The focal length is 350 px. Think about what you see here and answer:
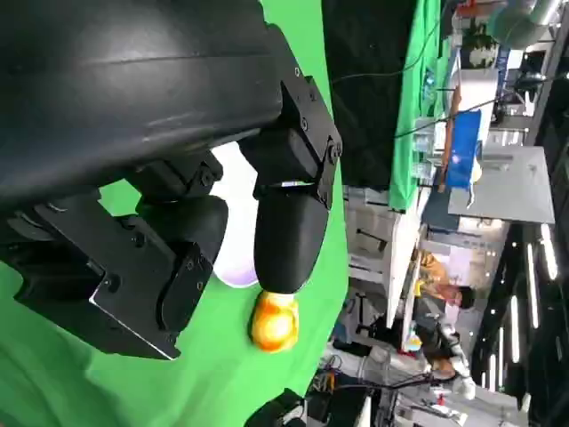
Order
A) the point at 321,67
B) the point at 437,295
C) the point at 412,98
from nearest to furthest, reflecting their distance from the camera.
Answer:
the point at 321,67 < the point at 412,98 < the point at 437,295

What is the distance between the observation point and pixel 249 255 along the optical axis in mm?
431

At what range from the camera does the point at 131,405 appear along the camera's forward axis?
29.4 cm

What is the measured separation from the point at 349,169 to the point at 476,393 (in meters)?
2.35

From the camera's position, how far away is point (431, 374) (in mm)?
2544

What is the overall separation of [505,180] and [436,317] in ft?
4.66

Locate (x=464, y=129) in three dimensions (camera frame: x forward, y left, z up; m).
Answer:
(1.015, -0.511, 0.250)

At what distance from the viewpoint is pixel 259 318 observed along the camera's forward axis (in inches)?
18.17

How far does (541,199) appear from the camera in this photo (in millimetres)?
1336

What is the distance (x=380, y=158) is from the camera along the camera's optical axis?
1.06 meters

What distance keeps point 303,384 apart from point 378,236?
3.49 meters

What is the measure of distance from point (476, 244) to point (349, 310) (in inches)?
109.77

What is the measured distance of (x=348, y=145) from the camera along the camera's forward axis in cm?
108.2

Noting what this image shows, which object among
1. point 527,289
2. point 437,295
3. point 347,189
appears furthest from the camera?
point 527,289

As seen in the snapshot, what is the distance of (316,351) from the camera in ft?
2.46

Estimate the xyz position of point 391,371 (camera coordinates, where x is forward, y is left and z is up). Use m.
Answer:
(2.625, -0.771, -1.185)

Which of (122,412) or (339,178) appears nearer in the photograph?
(122,412)

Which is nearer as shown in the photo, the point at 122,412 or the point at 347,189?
the point at 122,412

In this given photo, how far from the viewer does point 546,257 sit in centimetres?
465.3

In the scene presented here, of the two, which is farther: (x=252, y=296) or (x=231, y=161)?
(x=252, y=296)

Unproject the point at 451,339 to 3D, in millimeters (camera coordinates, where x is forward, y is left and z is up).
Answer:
(2283, -1063, -821)

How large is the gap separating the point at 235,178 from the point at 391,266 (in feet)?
3.42

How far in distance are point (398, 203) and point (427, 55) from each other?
17.17 inches
